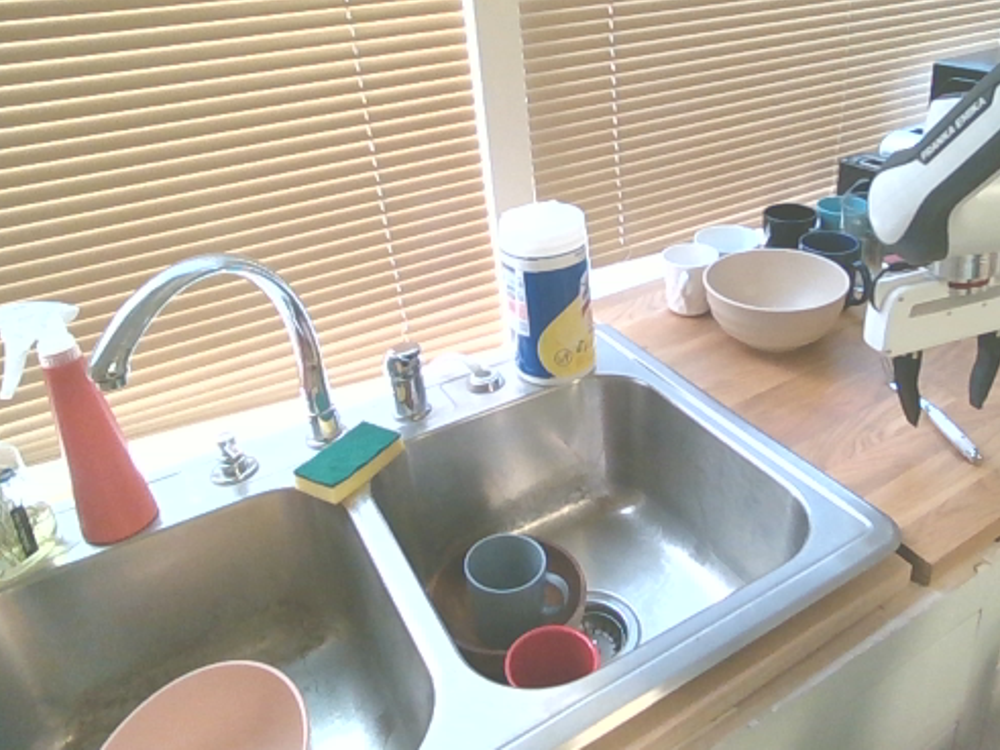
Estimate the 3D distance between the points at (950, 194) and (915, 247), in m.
0.066
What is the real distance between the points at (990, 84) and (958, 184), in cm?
7.8
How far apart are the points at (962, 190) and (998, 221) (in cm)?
7.9
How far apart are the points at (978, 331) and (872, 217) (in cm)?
23.5
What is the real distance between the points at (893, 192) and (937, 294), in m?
0.186
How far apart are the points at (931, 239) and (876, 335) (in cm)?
17.2
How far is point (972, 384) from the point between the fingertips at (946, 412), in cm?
4.5
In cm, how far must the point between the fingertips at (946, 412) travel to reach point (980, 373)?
5.6
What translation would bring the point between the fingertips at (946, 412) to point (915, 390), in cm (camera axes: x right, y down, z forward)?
-4.9, -3.1, -3.8
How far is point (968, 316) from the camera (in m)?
0.820
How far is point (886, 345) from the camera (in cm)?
79.9
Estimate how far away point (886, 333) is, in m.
0.794
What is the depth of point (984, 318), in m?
0.827
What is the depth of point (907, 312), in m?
0.798
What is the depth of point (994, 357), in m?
0.858
